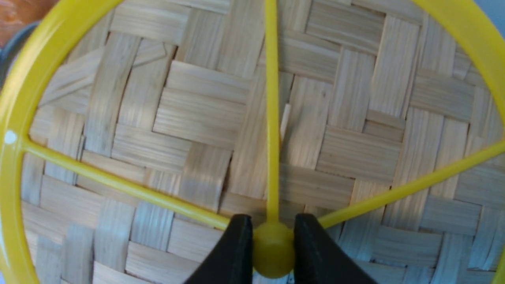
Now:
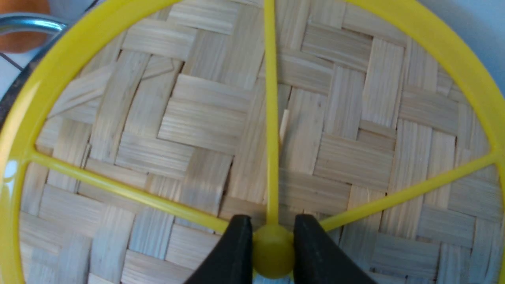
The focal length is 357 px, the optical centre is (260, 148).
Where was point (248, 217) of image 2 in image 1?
on the gripper
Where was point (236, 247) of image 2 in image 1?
on the gripper
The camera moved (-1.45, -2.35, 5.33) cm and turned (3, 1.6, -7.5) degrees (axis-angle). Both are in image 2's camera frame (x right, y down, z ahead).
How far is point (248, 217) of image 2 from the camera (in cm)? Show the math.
Match in image 1: it moves with the camera, so can't triangulate
Depth by eye ≈ 11.0 cm
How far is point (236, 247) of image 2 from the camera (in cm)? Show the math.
Match in image 1: it moves with the camera, so can't triangulate
Depth by eye ≈ 9.1 cm
